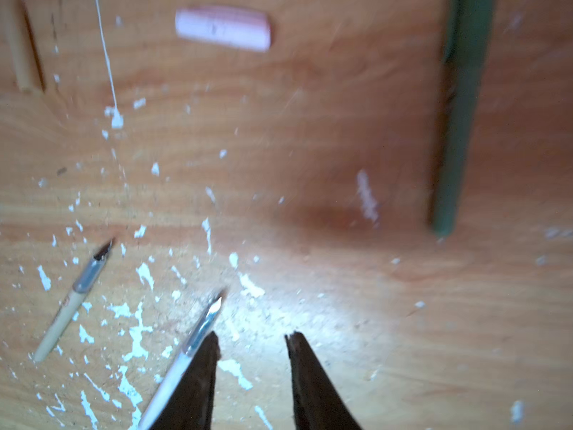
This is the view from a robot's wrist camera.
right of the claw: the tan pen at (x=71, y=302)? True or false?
false
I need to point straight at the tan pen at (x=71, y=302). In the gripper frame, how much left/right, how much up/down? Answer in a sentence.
Move the gripper 5.4 inches to the left and 2.2 inches down.
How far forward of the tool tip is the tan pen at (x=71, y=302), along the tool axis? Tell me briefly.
2.9 inches more.
